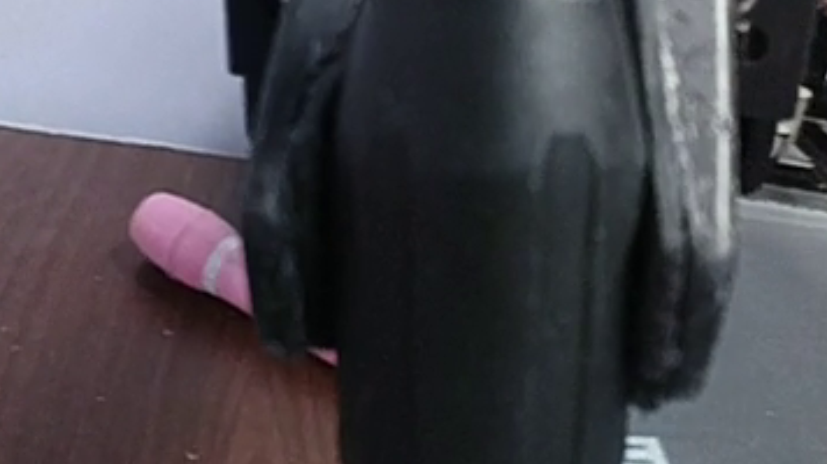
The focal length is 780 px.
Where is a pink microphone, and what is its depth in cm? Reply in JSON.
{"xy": [189, 240], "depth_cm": 42.6}
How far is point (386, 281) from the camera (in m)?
0.055
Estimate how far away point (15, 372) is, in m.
0.347
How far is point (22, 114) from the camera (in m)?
0.605
